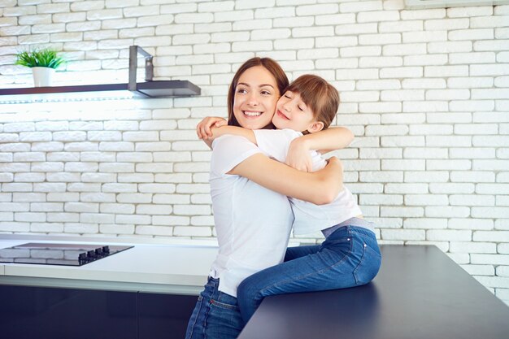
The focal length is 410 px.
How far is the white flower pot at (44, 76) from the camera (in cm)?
251.2
